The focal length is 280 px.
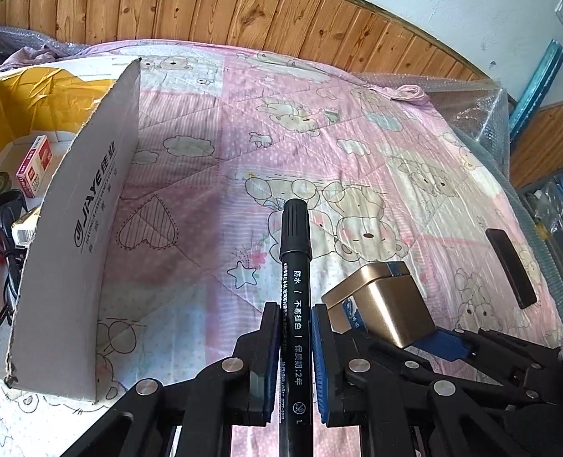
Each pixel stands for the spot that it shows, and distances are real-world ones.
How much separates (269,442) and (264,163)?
12.17 inches

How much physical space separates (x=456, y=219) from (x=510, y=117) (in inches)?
29.99

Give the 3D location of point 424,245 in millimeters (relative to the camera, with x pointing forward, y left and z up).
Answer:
(354, -198, -22)

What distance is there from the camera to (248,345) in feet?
0.295

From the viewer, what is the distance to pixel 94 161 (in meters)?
0.169

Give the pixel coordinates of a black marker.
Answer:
(295,294)

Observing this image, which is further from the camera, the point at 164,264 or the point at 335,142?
the point at 335,142

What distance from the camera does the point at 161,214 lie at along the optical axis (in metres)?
0.268

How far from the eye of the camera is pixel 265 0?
0.476 m

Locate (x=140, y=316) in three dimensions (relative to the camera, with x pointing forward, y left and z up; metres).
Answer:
(0.203, 0.117, -0.071)

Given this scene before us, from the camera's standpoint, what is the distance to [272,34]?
1.817 ft

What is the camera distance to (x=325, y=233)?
0.312 meters

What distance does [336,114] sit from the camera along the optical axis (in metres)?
0.499

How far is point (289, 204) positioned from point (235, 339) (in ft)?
0.425

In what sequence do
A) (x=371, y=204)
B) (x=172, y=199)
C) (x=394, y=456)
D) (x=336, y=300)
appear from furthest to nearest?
(x=371, y=204)
(x=172, y=199)
(x=336, y=300)
(x=394, y=456)

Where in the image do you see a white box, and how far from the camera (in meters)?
[81, 225], 0.156 meters

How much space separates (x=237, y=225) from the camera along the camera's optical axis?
0.933 ft

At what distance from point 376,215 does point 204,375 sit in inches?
12.81

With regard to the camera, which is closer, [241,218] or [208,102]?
[241,218]
